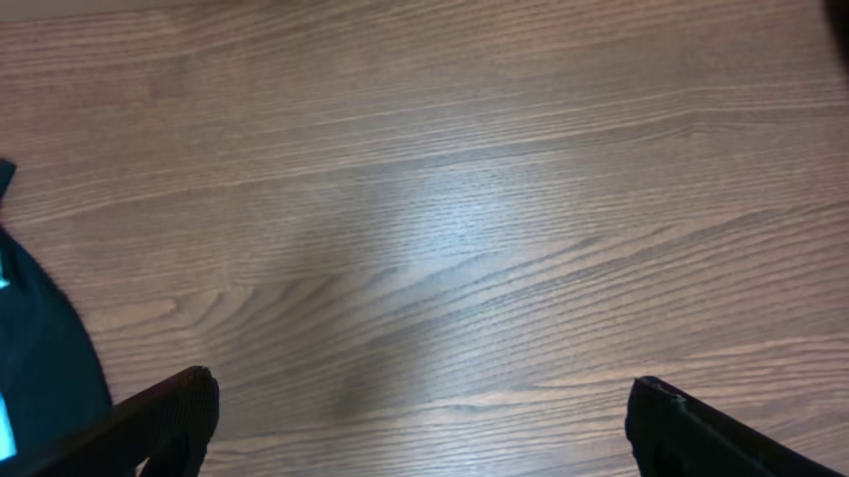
**Question:** Given the gripper's current pointing direction, how far ahead of the fingertips is the black fabric at pixel (55, 391) in cm?
**Answer:** Roughly 18.2 centimeters

**Question:** what in-plane offset gets the end effector aligned with the black fabric at pixel (55, 391) in the wrist cam view
(in cm)
**Answer:** Left by 29.9 centimeters, then down by 18.8 centimeters

